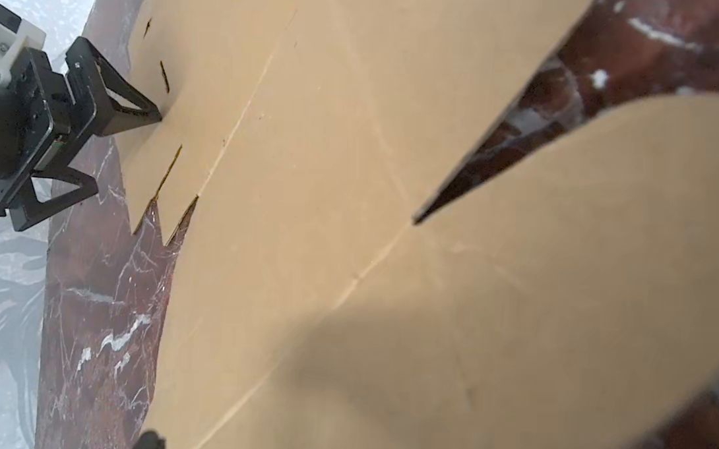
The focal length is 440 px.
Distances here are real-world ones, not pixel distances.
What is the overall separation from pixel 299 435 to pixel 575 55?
0.132 meters

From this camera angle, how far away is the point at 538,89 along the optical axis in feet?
0.457

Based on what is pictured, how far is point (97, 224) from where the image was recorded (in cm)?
42.0

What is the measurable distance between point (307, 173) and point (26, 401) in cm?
66.2

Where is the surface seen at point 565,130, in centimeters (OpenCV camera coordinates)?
(5.1, -2.4, 13.4)

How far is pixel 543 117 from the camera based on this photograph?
0.138 meters

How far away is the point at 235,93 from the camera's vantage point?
9.62 inches

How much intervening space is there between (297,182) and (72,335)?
405 millimetres

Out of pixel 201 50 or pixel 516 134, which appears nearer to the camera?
pixel 516 134

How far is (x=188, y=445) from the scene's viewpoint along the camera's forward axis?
196 mm

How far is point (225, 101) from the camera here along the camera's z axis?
25.1 cm

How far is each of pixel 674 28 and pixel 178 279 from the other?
0.243m

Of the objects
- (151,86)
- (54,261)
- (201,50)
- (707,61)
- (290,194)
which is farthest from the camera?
(54,261)

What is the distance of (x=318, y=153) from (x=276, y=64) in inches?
2.55

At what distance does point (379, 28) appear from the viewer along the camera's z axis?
17.1 cm

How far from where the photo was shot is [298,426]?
15.1 centimetres

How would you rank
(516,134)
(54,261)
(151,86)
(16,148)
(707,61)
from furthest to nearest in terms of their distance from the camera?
(54,261)
(151,86)
(16,148)
(516,134)
(707,61)

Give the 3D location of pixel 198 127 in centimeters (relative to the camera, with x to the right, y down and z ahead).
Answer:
(-10.6, -6.0, 27.5)

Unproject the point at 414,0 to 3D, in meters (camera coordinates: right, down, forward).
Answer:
(0.018, -0.074, 0.163)

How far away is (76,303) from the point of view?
0.437 m

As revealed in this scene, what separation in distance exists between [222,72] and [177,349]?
0.515ft

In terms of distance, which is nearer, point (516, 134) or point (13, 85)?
point (516, 134)
